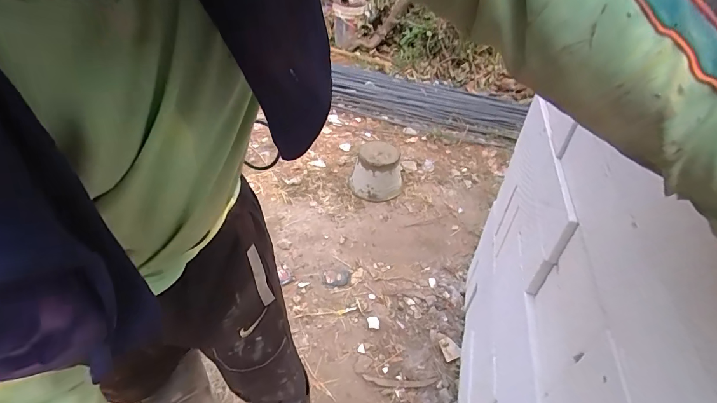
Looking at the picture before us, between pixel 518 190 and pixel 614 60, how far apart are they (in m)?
0.729

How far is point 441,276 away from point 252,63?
1.366 metres

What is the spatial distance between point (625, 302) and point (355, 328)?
3.226ft

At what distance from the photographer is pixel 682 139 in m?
0.218

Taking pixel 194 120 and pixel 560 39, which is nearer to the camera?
pixel 560 39

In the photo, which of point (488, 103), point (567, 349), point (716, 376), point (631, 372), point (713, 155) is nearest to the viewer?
point (713, 155)

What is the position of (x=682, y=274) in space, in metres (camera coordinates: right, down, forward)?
(0.277, 0.063, 0.311)

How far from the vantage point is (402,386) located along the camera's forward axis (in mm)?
1126

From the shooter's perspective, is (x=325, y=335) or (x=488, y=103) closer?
(x=325, y=335)

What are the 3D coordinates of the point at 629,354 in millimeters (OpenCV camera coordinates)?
(287, 162, 386)

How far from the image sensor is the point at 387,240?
1585 millimetres

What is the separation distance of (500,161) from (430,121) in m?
0.479

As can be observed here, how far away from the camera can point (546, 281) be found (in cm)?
63.4

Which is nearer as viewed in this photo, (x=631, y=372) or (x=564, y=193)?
(x=631, y=372)

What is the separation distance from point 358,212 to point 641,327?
1.315 meters

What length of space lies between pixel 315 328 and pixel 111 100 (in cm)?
117.1

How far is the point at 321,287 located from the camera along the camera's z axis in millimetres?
1389

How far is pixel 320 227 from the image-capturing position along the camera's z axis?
1.581m

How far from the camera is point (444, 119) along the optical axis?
215.3 cm

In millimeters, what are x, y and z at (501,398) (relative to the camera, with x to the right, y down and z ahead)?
(280, 386, 715)

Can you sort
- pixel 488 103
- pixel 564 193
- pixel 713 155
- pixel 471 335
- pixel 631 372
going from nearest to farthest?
pixel 713 155 < pixel 631 372 < pixel 564 193 < pixel 471 335 < pixel 488 103

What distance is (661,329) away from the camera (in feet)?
1.130

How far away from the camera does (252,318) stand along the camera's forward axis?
0.583 m
